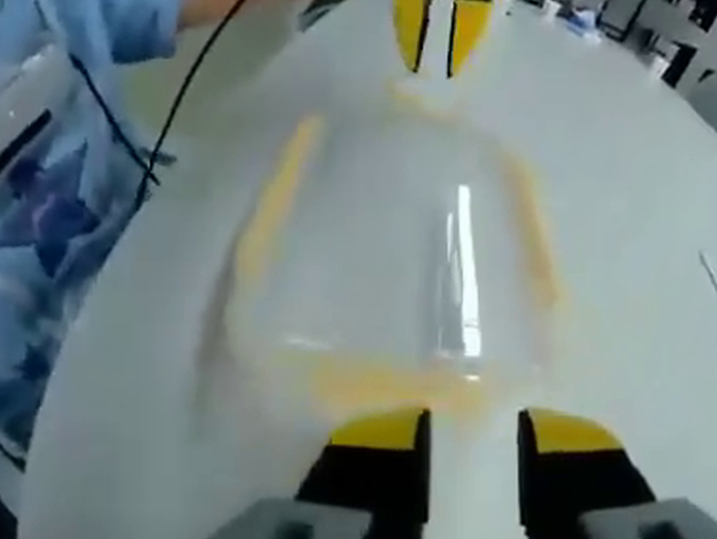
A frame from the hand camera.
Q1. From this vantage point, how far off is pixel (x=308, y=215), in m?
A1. 0.296

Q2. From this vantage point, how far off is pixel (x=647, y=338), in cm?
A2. 25.8

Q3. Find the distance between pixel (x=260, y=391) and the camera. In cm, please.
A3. 20.5

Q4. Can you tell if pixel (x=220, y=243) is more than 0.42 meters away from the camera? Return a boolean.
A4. false

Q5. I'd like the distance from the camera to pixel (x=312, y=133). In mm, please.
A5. 368

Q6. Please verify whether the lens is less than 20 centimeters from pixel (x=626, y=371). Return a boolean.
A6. false

